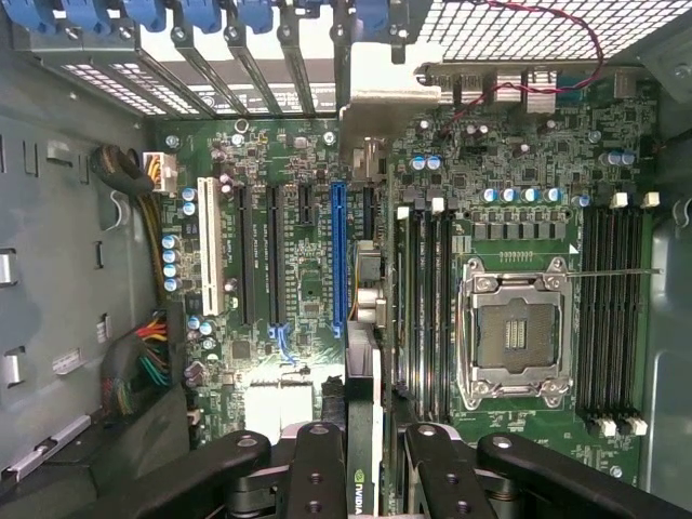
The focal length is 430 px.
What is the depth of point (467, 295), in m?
0.278
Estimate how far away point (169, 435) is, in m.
0.240
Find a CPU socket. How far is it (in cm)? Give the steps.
Position in the image: (515, 323)
Endpoints: (513, 272), (514, 396)
Span in the image = √((514 − 513)² + (396 − 272)²) = 124 px
Real span ≈ 8.4 cm
Depth = focal length × real span / span in the image = 430 × 8.4 / 124 = 29.1 cm
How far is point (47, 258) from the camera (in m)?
0.180
